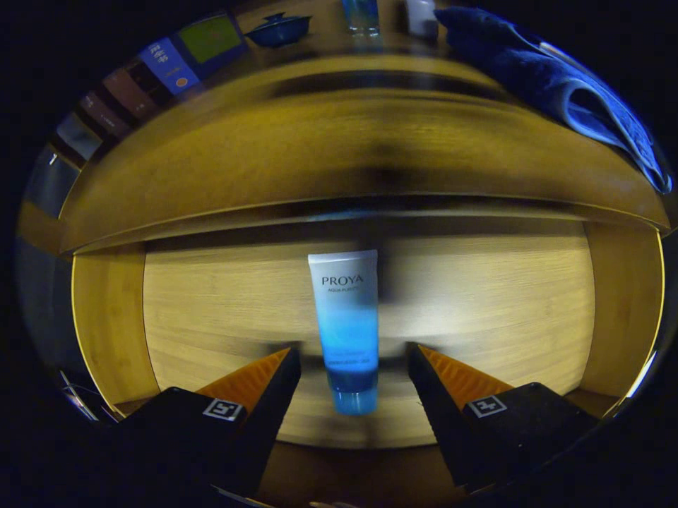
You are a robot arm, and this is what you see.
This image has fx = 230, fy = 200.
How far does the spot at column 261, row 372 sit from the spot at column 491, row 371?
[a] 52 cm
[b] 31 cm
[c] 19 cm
[c] 19 cm
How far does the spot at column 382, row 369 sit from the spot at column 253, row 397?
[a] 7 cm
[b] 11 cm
[b] 11 cm
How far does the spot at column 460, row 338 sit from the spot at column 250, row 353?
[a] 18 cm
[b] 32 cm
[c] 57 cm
[a] 18 cm
